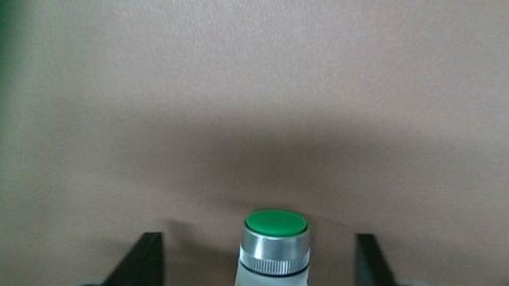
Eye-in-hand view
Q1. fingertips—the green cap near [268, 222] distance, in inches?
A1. 0.6

